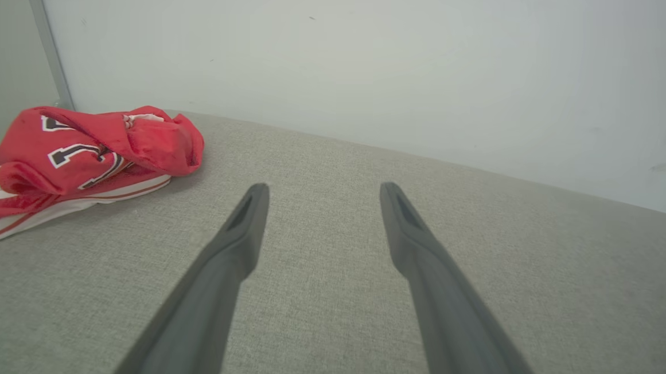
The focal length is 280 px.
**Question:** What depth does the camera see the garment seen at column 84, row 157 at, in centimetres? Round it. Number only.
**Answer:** 21

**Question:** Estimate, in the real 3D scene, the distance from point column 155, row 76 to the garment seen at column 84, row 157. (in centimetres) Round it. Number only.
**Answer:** 54

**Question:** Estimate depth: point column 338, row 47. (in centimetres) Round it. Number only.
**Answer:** 55

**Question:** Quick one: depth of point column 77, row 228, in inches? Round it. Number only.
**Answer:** 9

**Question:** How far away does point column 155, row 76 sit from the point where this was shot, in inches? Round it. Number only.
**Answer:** 25

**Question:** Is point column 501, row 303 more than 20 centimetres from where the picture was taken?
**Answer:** Yes.

